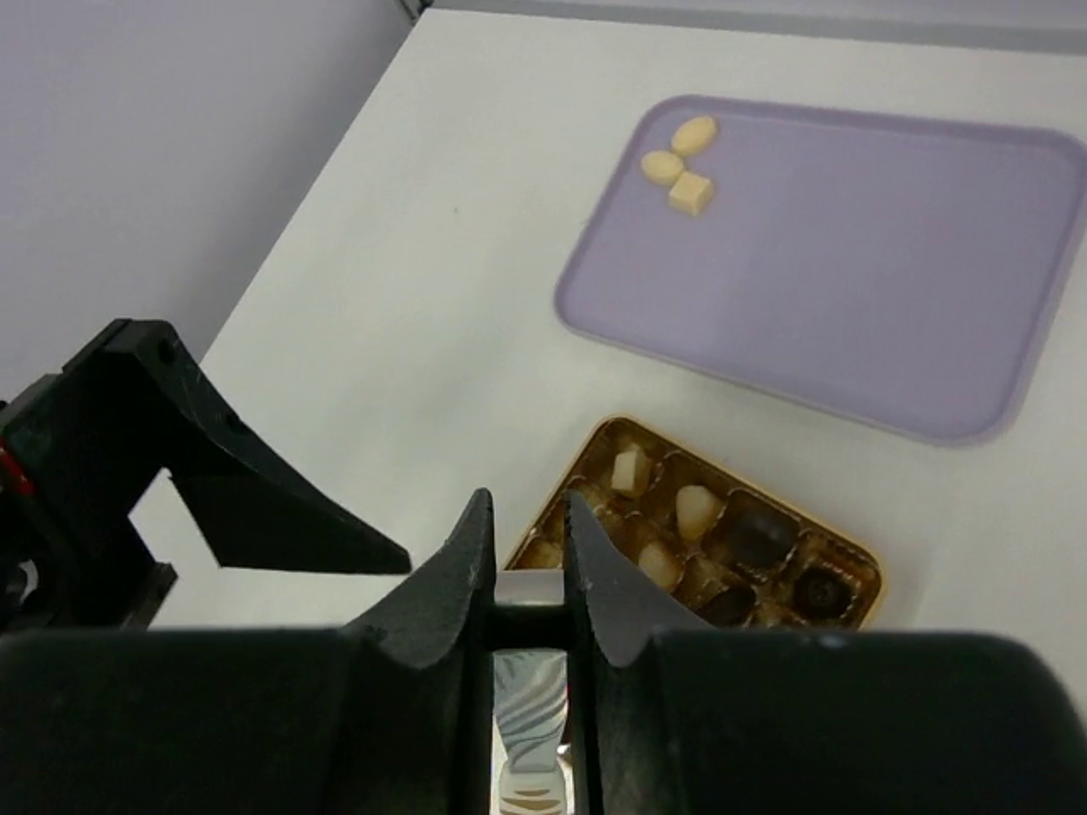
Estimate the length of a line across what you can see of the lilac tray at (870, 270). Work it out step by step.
True span ≈ 31.5 cm
Opposite edges: (616, 171), (1054, 306)
Span in pixels = √((1054 - 616)² + (306 - 171)²) = 458 px
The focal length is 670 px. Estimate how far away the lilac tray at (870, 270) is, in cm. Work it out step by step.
Distance from the camera = focal length · true span / span in pixels = 670 · 31.5 / 458 = 46.1 cm
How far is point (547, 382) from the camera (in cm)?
50.1
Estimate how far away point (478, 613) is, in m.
0.083
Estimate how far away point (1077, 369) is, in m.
0.373
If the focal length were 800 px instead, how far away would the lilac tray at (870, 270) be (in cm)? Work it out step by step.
Distance from the camera = focal length · true span / span in pixels = 800 · 31.5 / 458 = 55.0 cm
